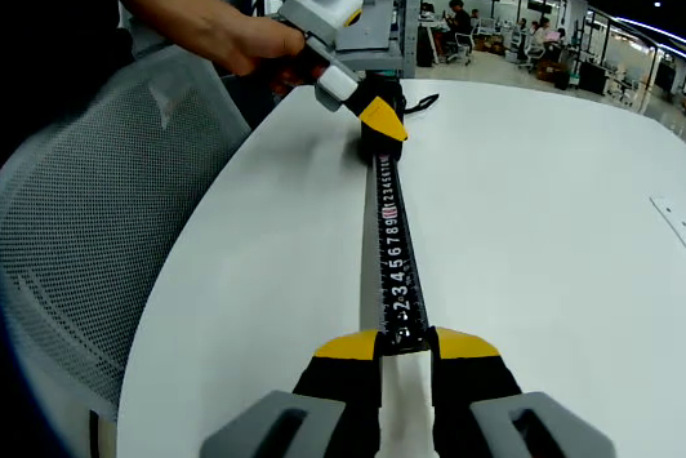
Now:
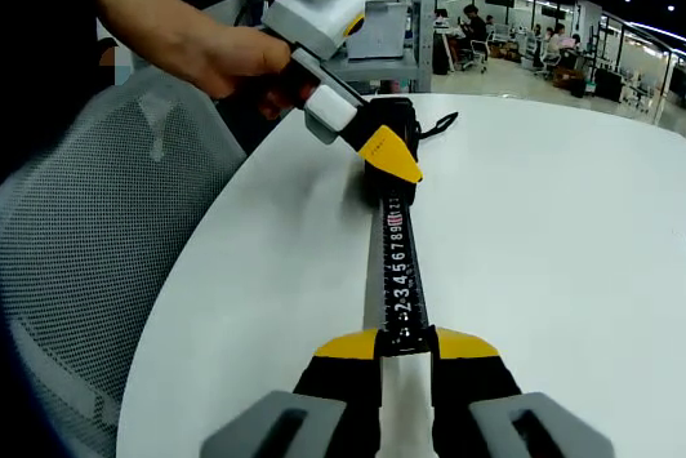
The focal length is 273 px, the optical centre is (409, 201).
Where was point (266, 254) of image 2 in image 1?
[276, 203]
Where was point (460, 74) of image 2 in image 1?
[445, 66]
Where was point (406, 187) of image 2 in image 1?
[394, 145]
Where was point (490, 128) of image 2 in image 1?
[468, 108]
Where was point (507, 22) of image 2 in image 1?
[492, 16]
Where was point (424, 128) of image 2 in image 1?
[409, 105]
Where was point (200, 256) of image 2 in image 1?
[214, 210]
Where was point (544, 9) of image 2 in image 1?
[530, 3]
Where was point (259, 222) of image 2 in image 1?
[268, 180]
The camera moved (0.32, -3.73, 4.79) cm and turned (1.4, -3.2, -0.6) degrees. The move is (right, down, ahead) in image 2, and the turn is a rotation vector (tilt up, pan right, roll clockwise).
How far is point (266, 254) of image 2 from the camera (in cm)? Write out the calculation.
Match in image 1: (276, 203)
Lens distortion: too large to triangulate
Depth ≈ 20.1 cm
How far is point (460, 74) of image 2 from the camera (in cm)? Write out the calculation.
Match in image 1: (445, 66)
Lens distortion: too large to triangulate
Depth ≈ 391.3 cm
